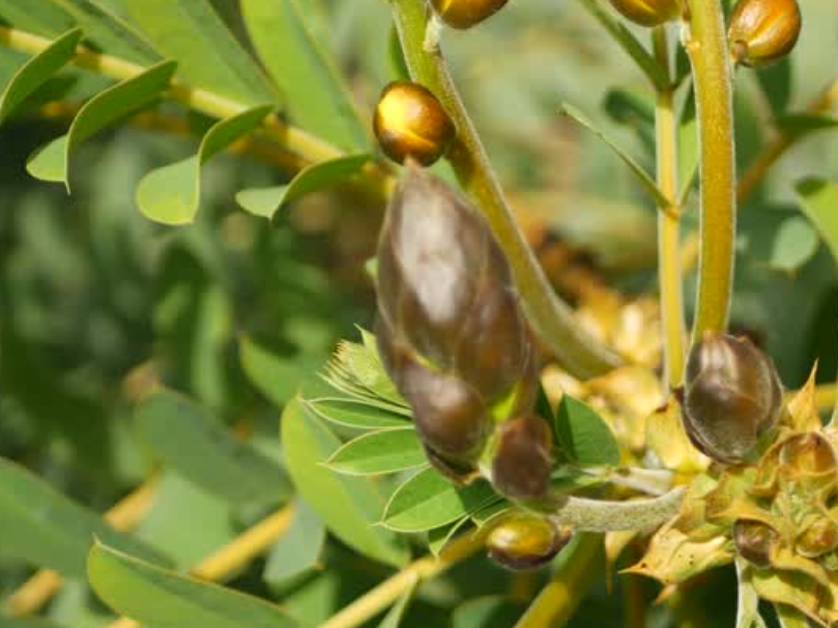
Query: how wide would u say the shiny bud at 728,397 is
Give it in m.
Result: Roughly 0.016 meters.
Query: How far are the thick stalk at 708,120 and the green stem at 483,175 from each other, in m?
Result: I get 0.045 meters.
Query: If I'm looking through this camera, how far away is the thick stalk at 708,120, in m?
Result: Estimated at 0.406 meters.
